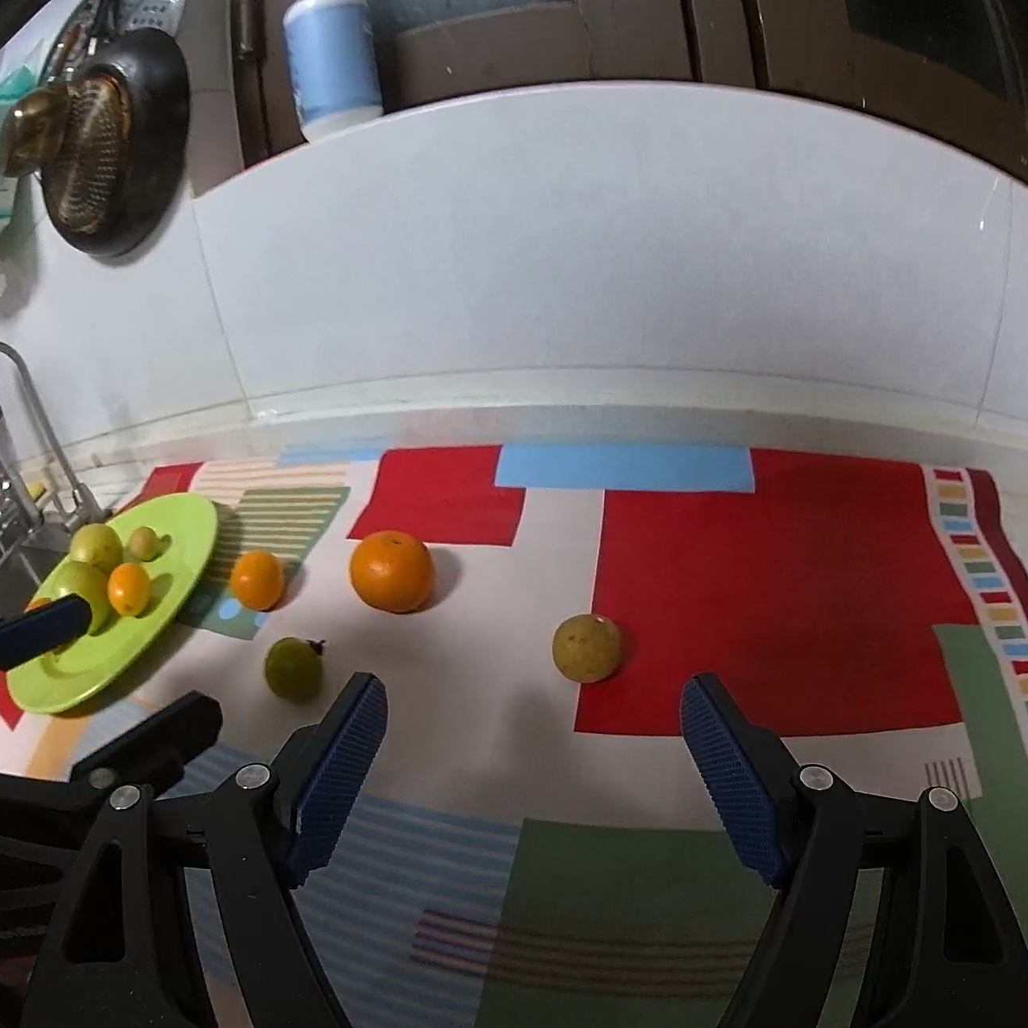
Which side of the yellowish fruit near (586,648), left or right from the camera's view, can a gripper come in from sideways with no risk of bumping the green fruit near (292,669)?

Right

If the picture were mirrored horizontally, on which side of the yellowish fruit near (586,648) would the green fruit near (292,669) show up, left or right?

Right

